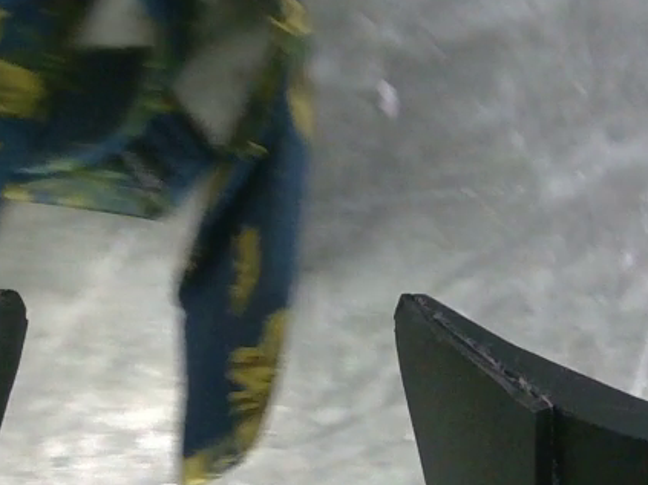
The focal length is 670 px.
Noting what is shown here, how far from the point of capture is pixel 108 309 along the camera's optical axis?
0.647 ft

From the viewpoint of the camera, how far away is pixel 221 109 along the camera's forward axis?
185mm

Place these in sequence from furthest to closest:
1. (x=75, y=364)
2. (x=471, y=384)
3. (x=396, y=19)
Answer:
1. (x=75, y=364)
2. (x=396, y=19)
3. (x=471, y=384)

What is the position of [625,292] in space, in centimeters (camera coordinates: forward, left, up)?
(19.7, -8.2, -1.4)

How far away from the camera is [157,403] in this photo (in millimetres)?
203

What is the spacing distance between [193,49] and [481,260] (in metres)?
0.100

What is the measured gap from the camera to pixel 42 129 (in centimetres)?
17.4

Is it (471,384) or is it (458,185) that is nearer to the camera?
(471,384)

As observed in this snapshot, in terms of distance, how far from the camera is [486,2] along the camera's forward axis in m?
0.180

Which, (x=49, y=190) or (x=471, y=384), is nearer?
(x=471, y=384)

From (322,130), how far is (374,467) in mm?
103

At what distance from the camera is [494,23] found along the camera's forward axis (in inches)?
7.14

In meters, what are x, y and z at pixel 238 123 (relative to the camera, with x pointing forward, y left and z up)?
(0.184, 0.024, 0.033)

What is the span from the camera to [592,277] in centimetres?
19.6

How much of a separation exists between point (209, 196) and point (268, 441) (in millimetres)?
78

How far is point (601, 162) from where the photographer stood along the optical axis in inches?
7.45

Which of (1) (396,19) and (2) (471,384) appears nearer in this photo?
(2) (471,384)

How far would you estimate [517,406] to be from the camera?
0.295 ft

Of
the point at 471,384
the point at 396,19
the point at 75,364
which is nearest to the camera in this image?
the point at 471,384

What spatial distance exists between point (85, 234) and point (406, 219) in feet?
0.310

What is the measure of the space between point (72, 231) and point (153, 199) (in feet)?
0.090

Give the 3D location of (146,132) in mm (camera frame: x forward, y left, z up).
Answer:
(184, 51, 32)
